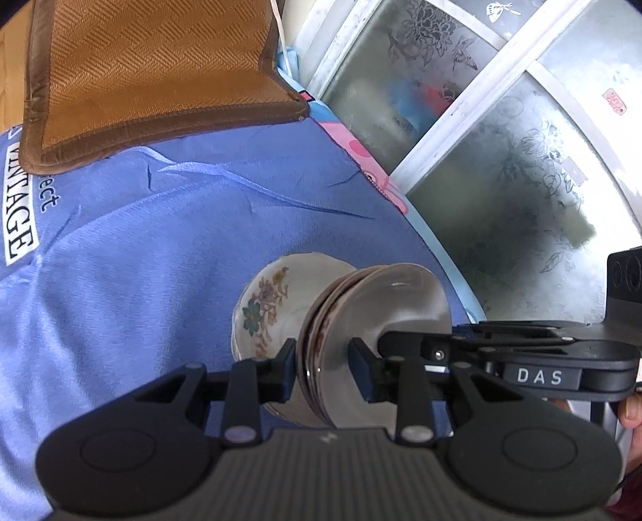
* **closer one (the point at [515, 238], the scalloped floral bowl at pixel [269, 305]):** scalloped floral bowl at pixel [269, 305]
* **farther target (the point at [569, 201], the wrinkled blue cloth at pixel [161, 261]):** point at [569, 201]
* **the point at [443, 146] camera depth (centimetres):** 37.1
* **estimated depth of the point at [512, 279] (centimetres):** 38.9
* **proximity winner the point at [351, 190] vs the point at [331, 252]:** point at [331, 252]
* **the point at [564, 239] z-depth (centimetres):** 30.8
